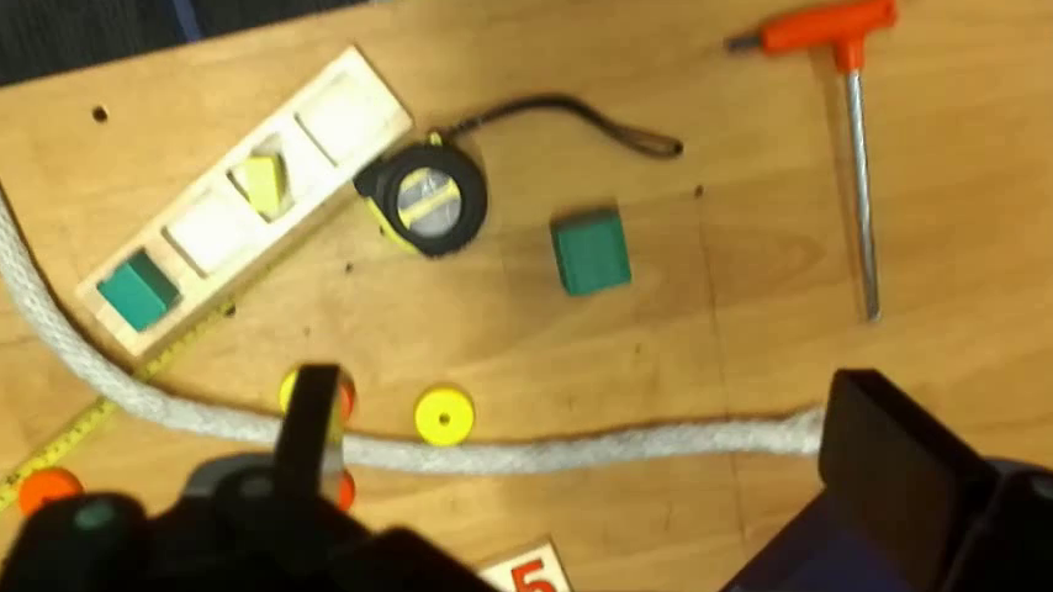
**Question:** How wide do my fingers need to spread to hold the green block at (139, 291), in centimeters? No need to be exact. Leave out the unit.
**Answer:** 3

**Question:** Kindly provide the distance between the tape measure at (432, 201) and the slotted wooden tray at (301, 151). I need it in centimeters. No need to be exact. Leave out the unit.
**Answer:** 8

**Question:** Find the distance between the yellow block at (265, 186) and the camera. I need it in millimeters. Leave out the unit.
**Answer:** 508

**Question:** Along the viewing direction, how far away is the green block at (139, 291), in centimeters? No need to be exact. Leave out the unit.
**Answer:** 51

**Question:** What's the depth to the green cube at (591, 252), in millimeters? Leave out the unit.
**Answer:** 518

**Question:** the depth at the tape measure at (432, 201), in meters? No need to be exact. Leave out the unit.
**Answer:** 0.50

